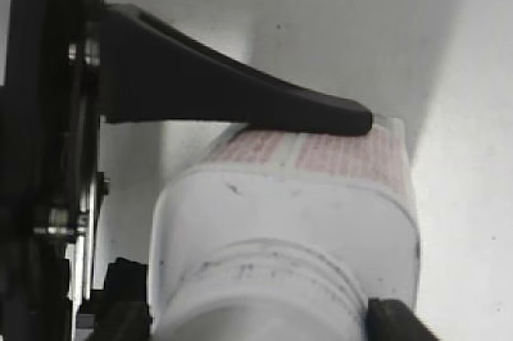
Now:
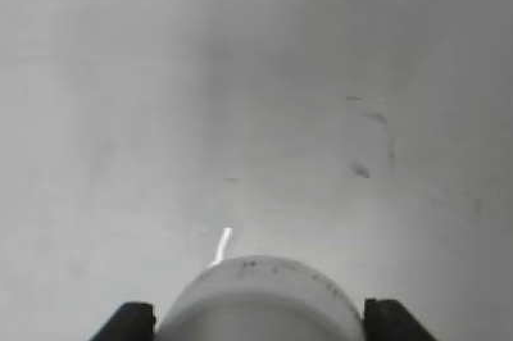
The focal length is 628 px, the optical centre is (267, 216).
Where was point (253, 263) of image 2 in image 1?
moved
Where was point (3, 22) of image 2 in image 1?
out of view
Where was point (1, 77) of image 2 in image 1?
out of view
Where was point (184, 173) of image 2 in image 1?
out of view
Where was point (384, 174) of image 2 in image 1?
out of view
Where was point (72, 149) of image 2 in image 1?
out of view
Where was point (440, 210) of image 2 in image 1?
out of view
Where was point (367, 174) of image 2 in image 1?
out of view
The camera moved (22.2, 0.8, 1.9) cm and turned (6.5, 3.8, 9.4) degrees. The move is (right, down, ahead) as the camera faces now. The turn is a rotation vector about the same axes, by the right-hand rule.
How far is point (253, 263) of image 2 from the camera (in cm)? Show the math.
In image 1: it moved, so can't triangulate
Depth ≈ 11.0 cm
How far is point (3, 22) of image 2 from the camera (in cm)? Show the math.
In image 1: out of view, so can't triangulate
Depth ≈ 17.0 cm
